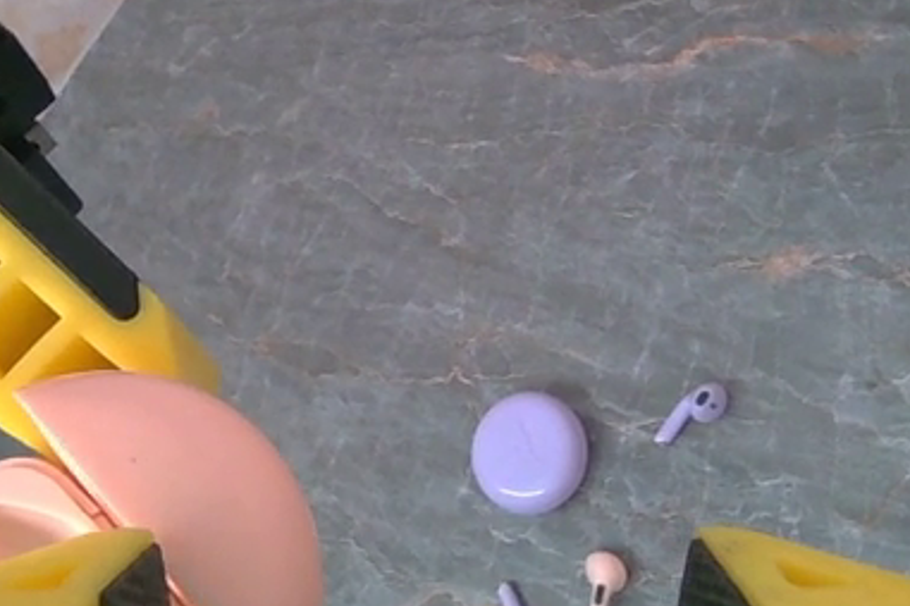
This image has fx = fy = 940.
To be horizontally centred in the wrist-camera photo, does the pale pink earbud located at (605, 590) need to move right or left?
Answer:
Left
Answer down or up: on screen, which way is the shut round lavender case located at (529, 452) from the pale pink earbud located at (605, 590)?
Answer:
Up
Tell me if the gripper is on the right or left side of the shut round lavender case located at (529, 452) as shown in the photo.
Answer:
Left
